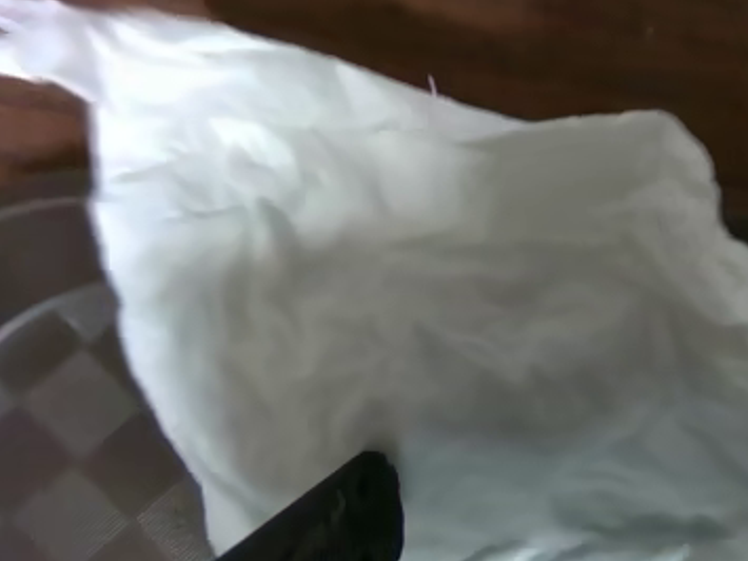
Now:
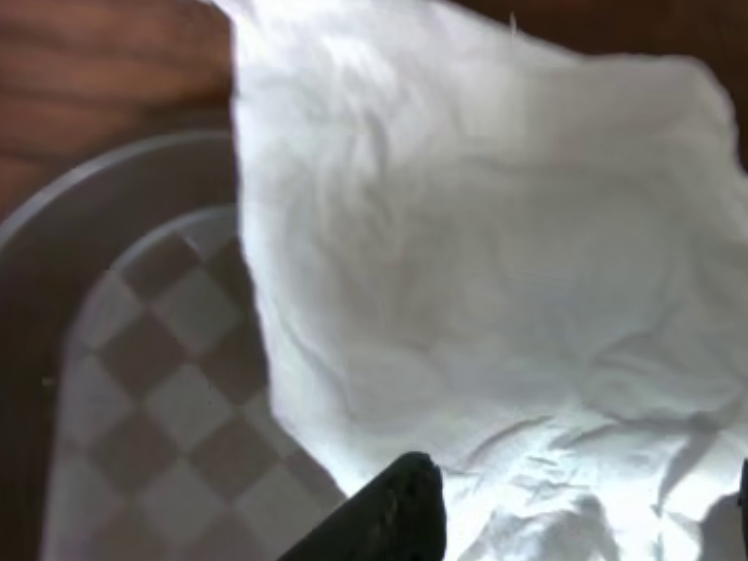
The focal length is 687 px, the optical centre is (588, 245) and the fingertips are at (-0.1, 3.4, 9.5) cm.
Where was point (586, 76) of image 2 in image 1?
[531, 141]
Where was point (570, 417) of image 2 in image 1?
[544, 536]
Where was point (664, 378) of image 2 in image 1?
[655, 485]
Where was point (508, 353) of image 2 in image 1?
[464, 468]
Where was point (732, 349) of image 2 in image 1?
[731, 444]
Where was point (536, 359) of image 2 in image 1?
[498, 473]
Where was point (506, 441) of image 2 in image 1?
out of view
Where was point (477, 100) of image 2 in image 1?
[399, 177]
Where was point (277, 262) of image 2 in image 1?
[168, 387]
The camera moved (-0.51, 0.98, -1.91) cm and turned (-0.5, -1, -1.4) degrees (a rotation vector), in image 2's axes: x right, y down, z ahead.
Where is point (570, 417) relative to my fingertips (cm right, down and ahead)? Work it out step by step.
Match in image 1: (544, 536)
Lens distortion: small
Without the rotation = (544, 536) rotated by (0.5, 1, 1.4) degrees = (549, 528)
Disparity in y = 528 − 417 = 111 px
Pixels from centre = 528 − 245 = 283 px
Depth = (focal length × move down − pixels from centre × move ahead) ÷ disparity = (687 × 0.98 − 283 × (-1.91)) ÷ 111 = (673.26 − (-540.53)) ÷ 111 = 1213.79 ÷ 111 = 10.9 cm
Right of the camera = (x − centre x) × depth ÷ focal length = (570 − 588) × 10.9 ÷ 687 = -0.3 cm
Down from the camera = (y − centre y) × depth ÷ focal length = (417 − 245) × 10.9 ÷ 687 = 2.7 cm
From the fingertips = (right, down, depth) − fingertips = (-0.3, 2.7, 10.9) − (-0.1, 3.4, 9.5) = (-0.2, -0.7, 1.4) cm
Is that point where the fingertips would close? no
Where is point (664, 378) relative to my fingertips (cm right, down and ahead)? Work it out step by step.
Match in image 1: (655, 485)
Lens distortion: small
Without the rotation = (655, 485) rotated by (0.5, 1, 1.4) degrees = (661, 480)
Disparity in y = 480 − 378 = 102 px
Pixels from centre = 480 − 245 = 235 px
Depth = (focal length × move down − pixels from centre × move ahead) ÷ disparity = (687 × 0.98 − 235 × (-1.91)) ÷ 102 = (673.26 − (-448.85)) ÷ 102 = 1122.11 ÷ 102 = 11.0 cm
Right of the camera = (x − centre x) × depth ÷ focal length = (664 − 588) × 11.0 ÷ 687 = 1.2 cm
Down from the camera = (y − centre y) × depth ÷ focal length = (378 − 245) × 11.0 ÷ 687 = 2.1 cm
From the fingertips = (right, down, depth) − fingertips = (1.2, 2.1, 11.0) − (-0.1, 3.4, 9.5) = (1.3, -1.3, 1.5) cm
Is that point where the fingertips would close? no
